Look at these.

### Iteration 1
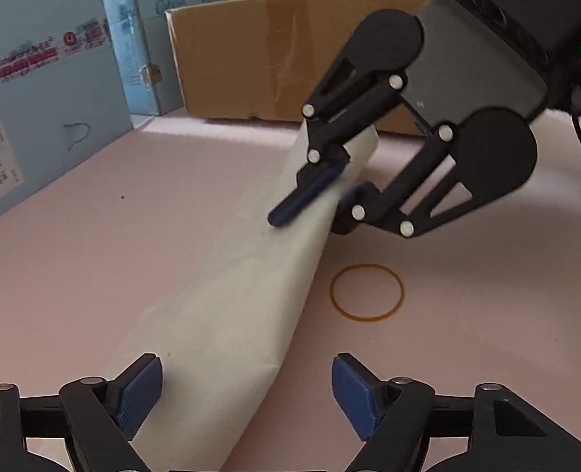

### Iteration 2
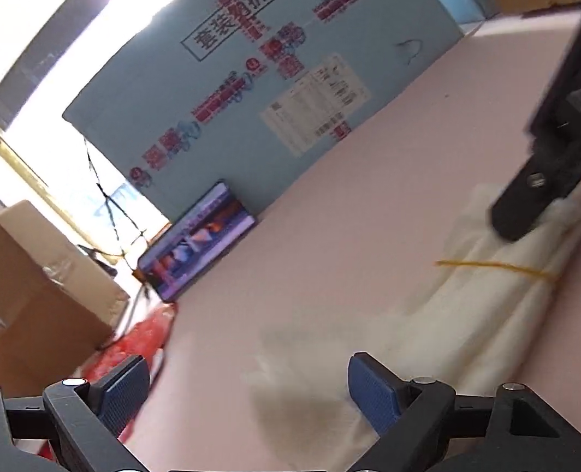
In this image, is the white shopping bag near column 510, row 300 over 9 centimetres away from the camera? Yes
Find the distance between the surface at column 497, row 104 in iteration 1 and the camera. Approximately 17.3 centimetres
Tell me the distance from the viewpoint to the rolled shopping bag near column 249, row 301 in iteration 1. Approximately 18.5 centimetres
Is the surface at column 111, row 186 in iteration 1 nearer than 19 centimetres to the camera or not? No
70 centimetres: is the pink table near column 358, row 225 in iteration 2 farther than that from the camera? No
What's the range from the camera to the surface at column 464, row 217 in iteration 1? Approximately 28.1 centimetres
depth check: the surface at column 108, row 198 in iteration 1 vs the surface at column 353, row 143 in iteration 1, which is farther The surface at column 108, row 198 in iteration 1
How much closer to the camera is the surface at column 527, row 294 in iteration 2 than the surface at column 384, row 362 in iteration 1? 4.5 centimetres
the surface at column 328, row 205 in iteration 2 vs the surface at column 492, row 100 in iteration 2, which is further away The surface at column 328, row 205 in iteration 2
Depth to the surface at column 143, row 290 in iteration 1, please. Approximately 24.1 centimetres
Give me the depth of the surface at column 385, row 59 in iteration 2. Approximately 48.6 centimetres
